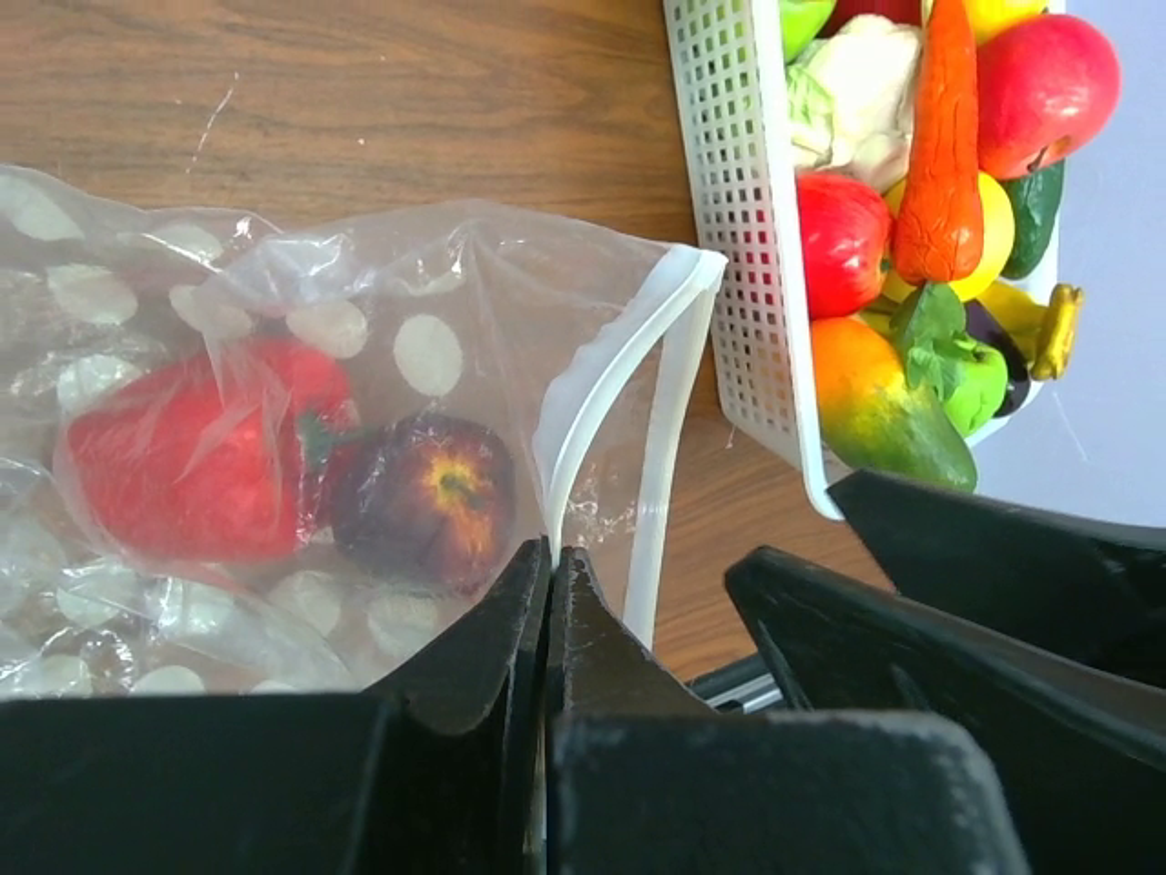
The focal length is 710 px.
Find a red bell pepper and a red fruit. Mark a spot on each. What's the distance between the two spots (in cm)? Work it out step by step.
Red bell pepper: at (204, 465), depth ≈ 24.8 cm
Red fruit: at (844, 214), depth ≈ 35.0 cm
Difference across the image ≈ 28.8 cm
Depth difference = 35.0 - 24.8 = 10.2 cm
Straight-line distance = sqrt(difference across the image^2 + depth difference^2) = sqrt(28.8^2 + 10.2^2) = 30.6 cm
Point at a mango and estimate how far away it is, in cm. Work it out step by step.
Location: (880, 423)
Opposite edges: (840, 456), (913, 386)
Span in the image = sqrt((913 - 840)^2 + (456 - 386)^2) = 101 px
Real span ≈ 5.0 cm
Depth = focal length * real span / span in the image = 710 * 5.0 / 101 = 35.1 cm
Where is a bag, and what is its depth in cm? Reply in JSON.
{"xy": [285, 445], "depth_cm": 26.2}
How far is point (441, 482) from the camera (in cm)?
27.7
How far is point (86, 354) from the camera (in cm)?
24.9
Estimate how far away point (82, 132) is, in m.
0.255
